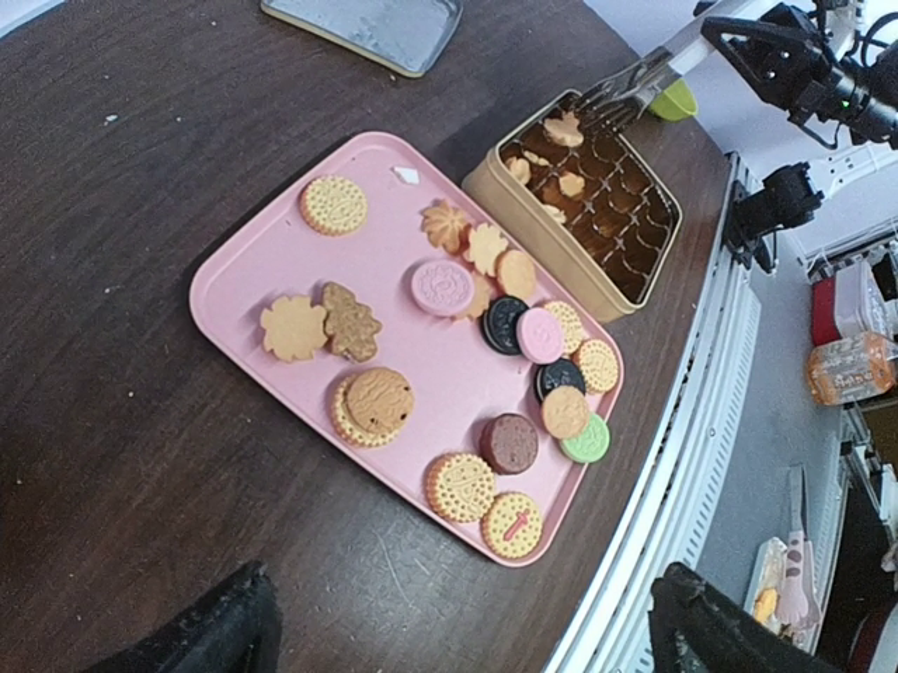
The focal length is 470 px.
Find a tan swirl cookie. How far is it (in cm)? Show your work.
Pixel: (351, 325)
Edges: (351, 292), (355, 361)
Apparent span = sqrt((355 - 351)^2 + (361 - 292)^2) = 69 px
Real span: about 4.6 cm
Depth = focal length * real span / apparent span = 470 * 4.6 / 69 = 31.3 cm
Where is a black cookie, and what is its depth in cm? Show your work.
Pixel: (500, 318)
Edges: (498, 350), (508, 296)
Apparent span = sqrt((508 - 498)^2 + (350 - 296)^2) = 55 px
Real span: about 4.3 cm
Depth = focal length * real span / apparent span = 470 * 4.3 / 55 = 36.7 cm
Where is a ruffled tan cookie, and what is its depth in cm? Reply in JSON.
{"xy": [487, 244], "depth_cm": 36.4}
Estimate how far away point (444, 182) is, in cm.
36.9
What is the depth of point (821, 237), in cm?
76.0
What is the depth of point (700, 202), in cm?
60.8
